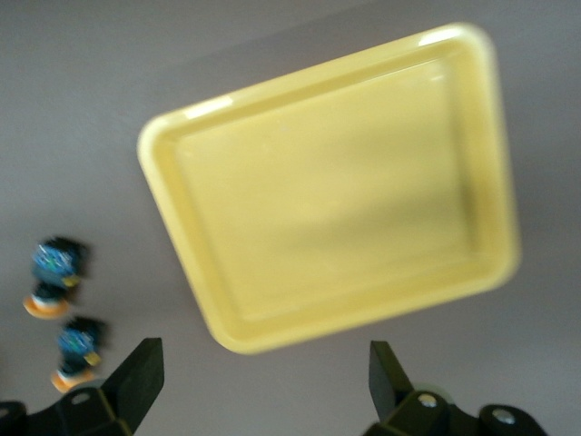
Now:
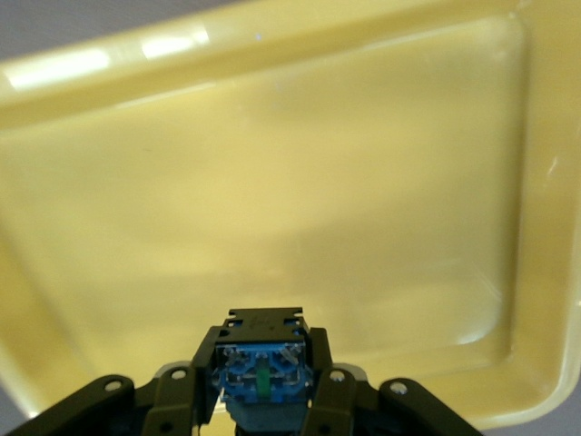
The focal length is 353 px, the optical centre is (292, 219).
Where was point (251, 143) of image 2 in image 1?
[318, 127]
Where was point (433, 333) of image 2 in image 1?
[428, 237]
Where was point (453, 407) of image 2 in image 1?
[446, 281]
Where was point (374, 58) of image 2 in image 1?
[376, 81]
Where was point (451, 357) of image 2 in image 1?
[442, 254]
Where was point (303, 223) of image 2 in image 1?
[347, 169]
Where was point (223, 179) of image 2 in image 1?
[304, 147]
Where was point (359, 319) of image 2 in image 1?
[383, 229]
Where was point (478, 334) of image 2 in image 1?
[457, 236]
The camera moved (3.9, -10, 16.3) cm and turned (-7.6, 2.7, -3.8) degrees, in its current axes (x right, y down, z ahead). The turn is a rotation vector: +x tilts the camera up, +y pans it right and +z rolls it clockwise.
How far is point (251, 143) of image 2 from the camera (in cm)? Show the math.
In image 1: (318, 127)
Lens distortion: small
With the camera's turn undone = (318, 127) rotated by (7.6, -2.7, 3.8) degrees = (310, 77)
Parallax in y = 77 − 143 = -66 px
Pixels from centre = 77 − 219 = -142 px
Depth = (focal length × move down − pixels from centre × move ahead) / parallax = (353 × (-10) − (-142) × 16.3) / (-66) = (-3530 − (-2314.6)) / (-66) = -1215.4 / (-66) = 18.4 cm
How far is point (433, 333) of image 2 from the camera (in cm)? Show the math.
In image 1: (428, 237)
Lens distortion: small
With the camera's turn undone = (428, 237) rotated by (7.6, -2.7, 3.8) degrees = (409, 199)
Parallax in y = 199 − 333 = -134 px
Pixels from centre = 199 − 219 = -20 px
Depth = (focal length × move down − pixels from centre × move ahead) / parallax = (353 × (-10) − (-20) × 16.3) / (-134) = (-3530 − (-326)) / (-134) = -3204 / (-134) = 23.9 cm
